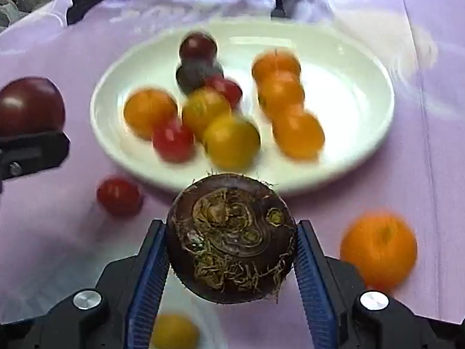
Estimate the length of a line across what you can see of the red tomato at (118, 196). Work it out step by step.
Real span ≈ 3.4 cm
Opposite edges: (99, 183), (140, 211)
Span in pixels = √((140 − 99)² + (211 − 183)²) = 50 px
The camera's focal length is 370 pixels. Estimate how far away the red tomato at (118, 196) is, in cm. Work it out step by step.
Depth = focal length × real span ÷ span in pixels = 370 × 3.4 ÷ 50 = 25.2 cm
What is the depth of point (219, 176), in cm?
11.8
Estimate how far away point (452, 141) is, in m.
0.27
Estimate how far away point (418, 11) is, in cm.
44.4
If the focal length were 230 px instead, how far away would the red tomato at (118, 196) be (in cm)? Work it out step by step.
Depth = focal length × real span ÷ span in pixels = 230 × 3.4 ÷ 50 = 15.6 cm
